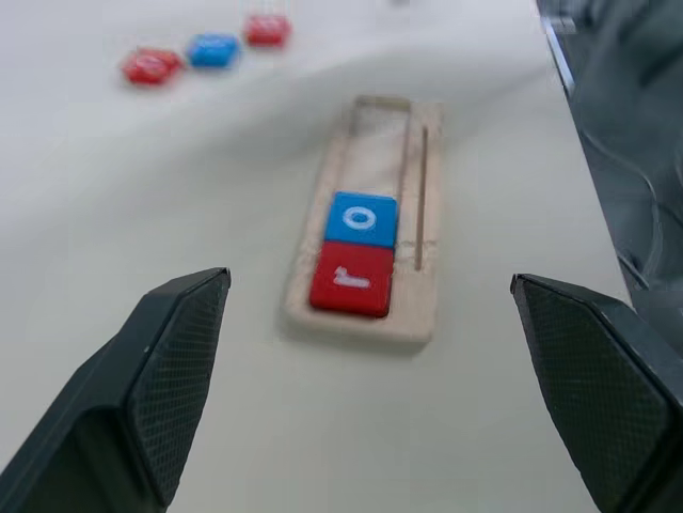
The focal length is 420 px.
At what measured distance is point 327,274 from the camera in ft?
0.567

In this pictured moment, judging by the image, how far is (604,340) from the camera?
69 millimetres

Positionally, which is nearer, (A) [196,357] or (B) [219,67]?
(A) [196,357]

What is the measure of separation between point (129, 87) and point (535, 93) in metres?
0.274

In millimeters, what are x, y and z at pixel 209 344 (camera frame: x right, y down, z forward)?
(-27, 18, 87)

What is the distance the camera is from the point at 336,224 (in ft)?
0.618

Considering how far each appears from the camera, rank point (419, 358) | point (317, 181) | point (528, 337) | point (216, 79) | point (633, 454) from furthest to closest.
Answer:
point (216, 79), point (317, 181), point (419, 358), point (528, 337), point (633, 454)

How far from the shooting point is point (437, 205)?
0.204 metres

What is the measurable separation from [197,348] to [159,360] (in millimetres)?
16

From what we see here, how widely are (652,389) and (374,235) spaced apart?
13.2 centimetres

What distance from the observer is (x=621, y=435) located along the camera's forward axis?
65mm

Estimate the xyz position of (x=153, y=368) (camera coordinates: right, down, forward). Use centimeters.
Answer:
(-2.8, 1.6, 6.2)

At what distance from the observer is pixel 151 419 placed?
0.202 feet

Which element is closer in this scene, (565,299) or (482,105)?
(565,299)

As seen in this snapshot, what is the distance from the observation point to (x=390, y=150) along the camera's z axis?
23.1cm

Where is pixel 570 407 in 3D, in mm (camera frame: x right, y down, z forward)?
(43, 28, 78)

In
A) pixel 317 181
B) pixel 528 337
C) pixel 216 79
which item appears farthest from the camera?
pixel 216 79

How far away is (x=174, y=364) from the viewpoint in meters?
0.069

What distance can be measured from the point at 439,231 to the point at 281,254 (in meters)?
0.074

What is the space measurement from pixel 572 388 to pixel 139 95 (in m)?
0.300

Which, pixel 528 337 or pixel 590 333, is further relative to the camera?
pixel 528 337

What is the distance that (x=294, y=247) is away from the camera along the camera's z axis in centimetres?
19.4
